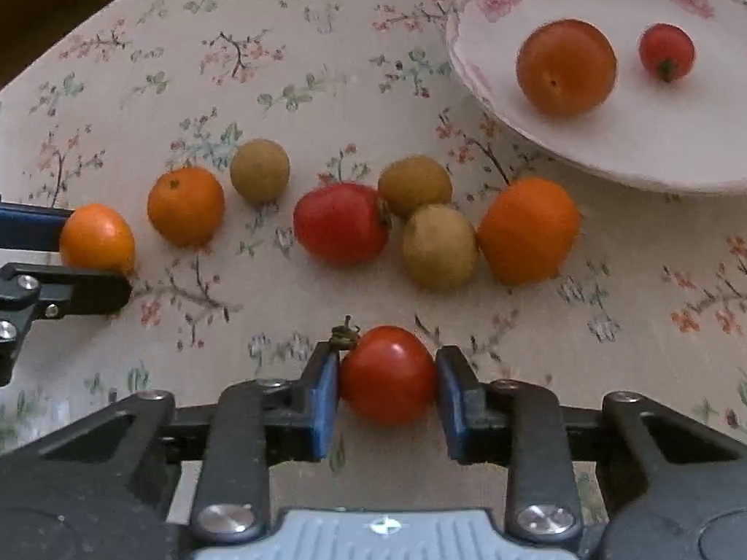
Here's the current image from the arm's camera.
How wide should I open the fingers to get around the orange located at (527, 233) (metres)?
0.027 m.
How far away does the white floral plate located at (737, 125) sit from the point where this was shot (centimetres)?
18.8 cm.
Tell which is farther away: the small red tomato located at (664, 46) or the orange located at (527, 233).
The small red tomato.
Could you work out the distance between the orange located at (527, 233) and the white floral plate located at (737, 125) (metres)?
0.120 m.
